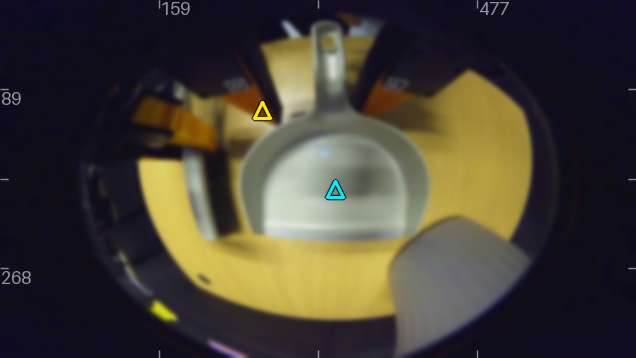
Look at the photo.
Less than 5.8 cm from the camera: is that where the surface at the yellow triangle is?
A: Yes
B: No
B

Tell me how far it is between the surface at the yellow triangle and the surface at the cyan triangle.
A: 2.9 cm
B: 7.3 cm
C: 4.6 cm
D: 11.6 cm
D

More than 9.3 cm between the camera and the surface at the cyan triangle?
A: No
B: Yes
B

